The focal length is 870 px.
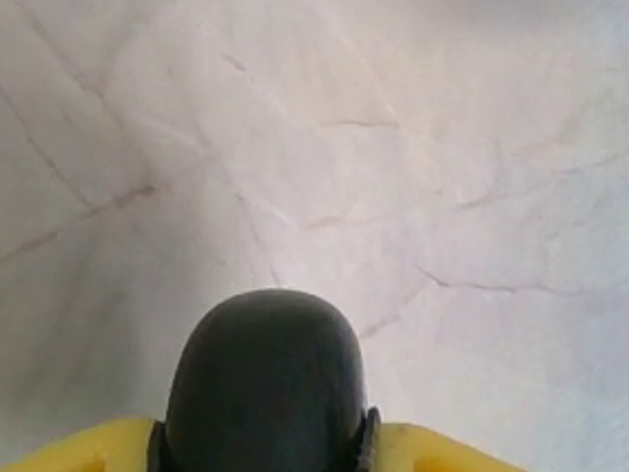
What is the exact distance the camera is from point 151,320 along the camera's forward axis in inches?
4.80

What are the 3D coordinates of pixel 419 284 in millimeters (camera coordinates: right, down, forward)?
(21, 10, 182)

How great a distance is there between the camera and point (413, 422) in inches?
7.44

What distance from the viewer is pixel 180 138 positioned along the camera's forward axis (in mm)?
120

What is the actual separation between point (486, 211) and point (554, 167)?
39mm

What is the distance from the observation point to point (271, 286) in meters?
0.142

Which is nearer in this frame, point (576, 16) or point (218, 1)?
point (218, 1)

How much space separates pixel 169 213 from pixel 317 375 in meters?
0.044

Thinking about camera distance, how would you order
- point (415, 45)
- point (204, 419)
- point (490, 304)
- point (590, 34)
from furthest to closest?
point (590, 34) → point (490, 304) → point (415, 45) → point (204, 419)

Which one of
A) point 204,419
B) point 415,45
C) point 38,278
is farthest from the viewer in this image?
point 415,45

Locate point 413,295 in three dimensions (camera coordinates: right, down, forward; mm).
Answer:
(20, 12, 180)

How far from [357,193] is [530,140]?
0.238ft

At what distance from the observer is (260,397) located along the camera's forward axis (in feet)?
0.269

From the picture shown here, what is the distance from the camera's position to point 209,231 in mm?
128

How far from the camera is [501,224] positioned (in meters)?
0.208

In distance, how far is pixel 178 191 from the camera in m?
0.121

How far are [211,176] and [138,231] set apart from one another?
0.050 feet

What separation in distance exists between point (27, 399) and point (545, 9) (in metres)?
0.154

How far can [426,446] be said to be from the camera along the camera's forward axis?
84mm

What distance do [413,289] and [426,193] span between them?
1.9 cm

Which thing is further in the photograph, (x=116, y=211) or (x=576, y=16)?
(x=576, y=16)

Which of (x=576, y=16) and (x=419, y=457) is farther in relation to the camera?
(x=576, y=16)

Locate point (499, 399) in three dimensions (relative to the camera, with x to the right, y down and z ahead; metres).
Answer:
(0.046, 0.040, 0.225)
